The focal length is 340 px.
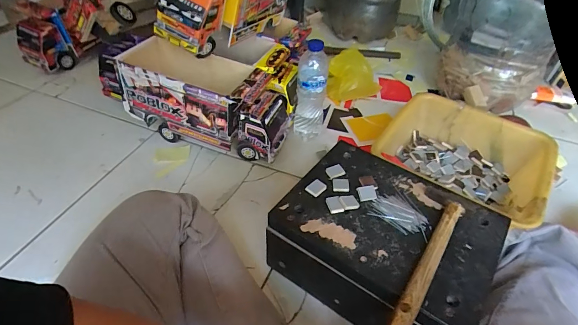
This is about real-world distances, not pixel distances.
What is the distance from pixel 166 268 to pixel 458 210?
1.282 ft

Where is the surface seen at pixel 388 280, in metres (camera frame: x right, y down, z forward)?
(0.122, 0.144, 0.412)

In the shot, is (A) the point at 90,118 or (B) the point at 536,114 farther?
(B) the point at 536,114

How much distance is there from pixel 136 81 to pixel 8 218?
34.8 cm

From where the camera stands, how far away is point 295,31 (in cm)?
81.8

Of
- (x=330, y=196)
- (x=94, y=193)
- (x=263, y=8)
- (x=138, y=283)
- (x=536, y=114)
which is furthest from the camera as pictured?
(x=536, y=114)

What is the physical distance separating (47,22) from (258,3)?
0.55 m

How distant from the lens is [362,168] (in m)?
0.54

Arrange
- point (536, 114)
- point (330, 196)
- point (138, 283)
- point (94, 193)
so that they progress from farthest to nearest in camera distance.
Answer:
1. point (536, 114)
2. point (94, 193)
3. point (330, 196)
4. point (138, 283)

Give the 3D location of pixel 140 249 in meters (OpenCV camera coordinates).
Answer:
(-0.174, 0.101, 0.395)

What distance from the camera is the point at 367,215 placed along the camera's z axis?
47.5cm

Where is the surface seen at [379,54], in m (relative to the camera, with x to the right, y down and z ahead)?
(0.305, -0.363, 1.134)

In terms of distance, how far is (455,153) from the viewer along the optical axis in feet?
2.29

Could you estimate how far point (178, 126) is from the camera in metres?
0.70

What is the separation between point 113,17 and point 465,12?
0.81m

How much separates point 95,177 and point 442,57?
0.91 metres

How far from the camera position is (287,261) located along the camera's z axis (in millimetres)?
511

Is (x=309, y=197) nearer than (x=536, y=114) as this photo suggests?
Yes

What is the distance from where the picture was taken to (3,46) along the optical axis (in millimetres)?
1006

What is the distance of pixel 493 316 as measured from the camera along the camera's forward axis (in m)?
0.42

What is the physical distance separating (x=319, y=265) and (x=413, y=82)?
0.76m

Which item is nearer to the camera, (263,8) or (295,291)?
(295,291)

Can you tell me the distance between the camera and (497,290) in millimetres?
484
